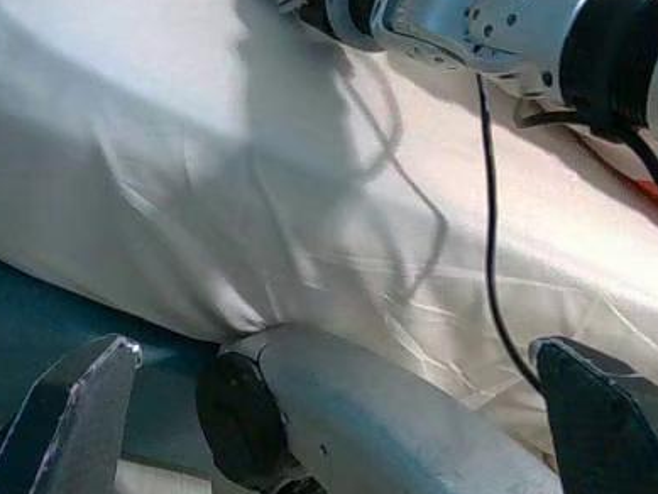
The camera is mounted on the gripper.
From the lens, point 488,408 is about 20.2in away.
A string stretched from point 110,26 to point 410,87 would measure 8.1in.
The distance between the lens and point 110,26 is 15.2in.
